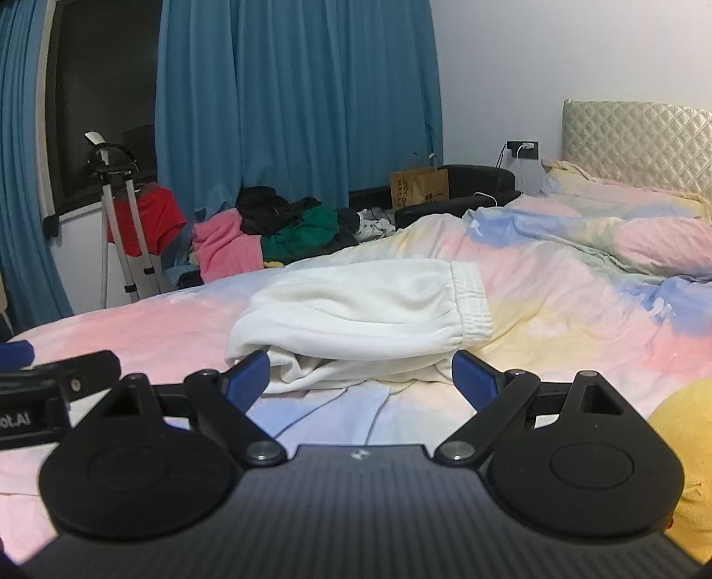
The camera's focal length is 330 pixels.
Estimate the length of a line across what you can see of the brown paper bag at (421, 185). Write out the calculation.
Real size ~ 31.8 cm
Edge pixels: (390, 191), (448, 180)
Size in the image = sqrt((448 - 390)**2 + (191 - 180)**2) = 59 px
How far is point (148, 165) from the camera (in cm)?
147.2
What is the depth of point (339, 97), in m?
1.612
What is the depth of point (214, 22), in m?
1.206
